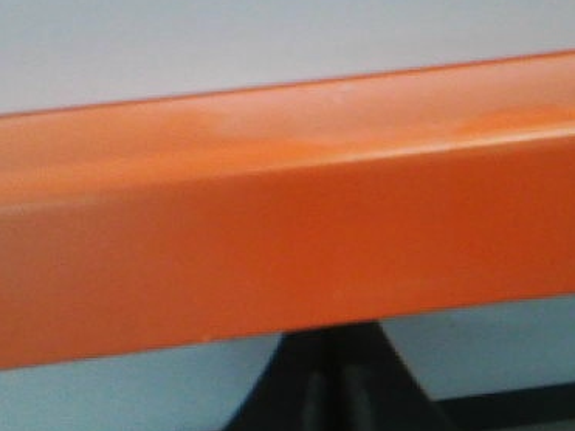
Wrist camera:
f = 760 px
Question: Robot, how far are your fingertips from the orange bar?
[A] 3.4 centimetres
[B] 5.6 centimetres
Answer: [B]

